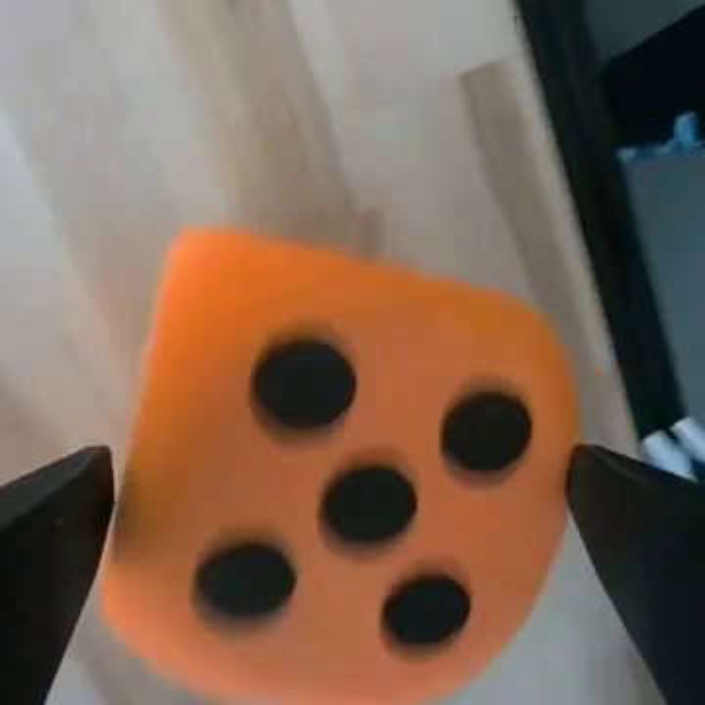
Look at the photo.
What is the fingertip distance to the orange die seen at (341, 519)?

about 0.9 cm

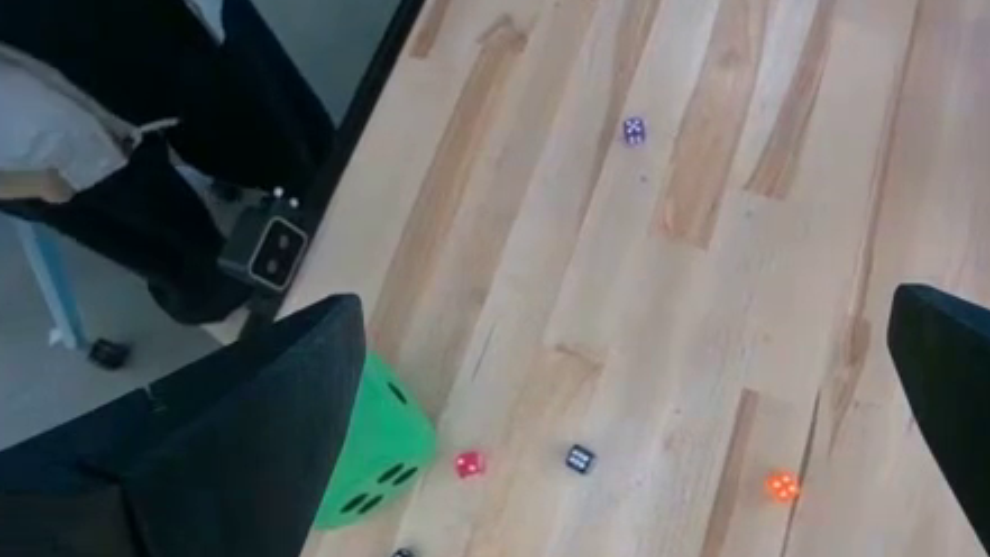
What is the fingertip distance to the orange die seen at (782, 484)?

about 37.3 cm

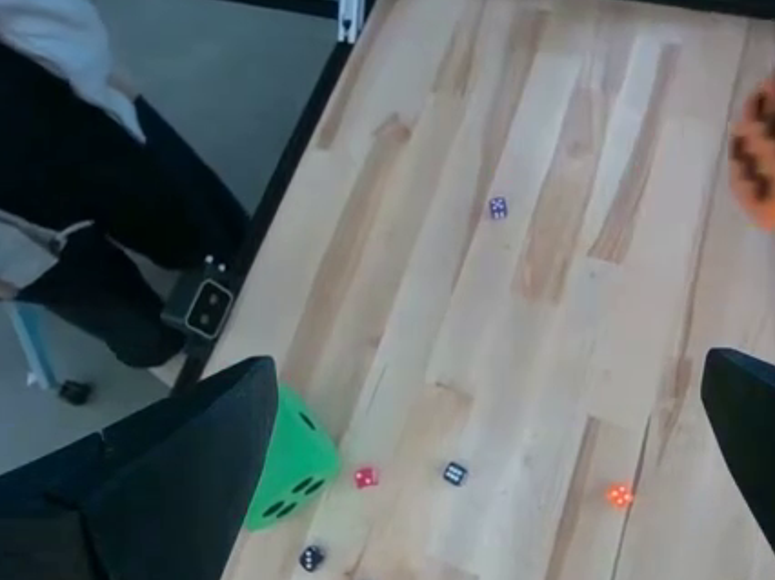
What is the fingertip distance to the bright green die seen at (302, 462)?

about 34.6 cm

